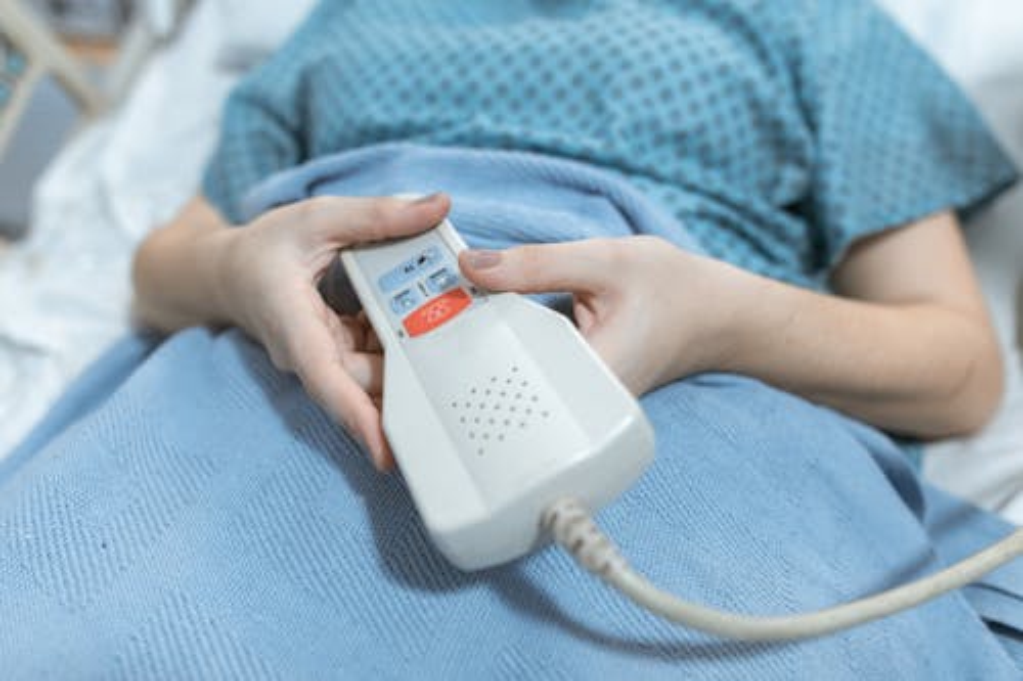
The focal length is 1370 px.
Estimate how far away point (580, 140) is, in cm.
79.7
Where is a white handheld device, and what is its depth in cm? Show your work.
Location: (490, 401)
Edge pixels: (383, 246), (592, 508)
Span in the image = √((592 − 383)² + (508 − 246)²) = 335 px
Physical span ≈ 14.0 cm
Distance = focal length × physical span ÷ span in the image = 1370 × 14.0 ÷ 335 = 57.3 cm
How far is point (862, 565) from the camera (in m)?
0.683
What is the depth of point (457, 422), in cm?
58.0
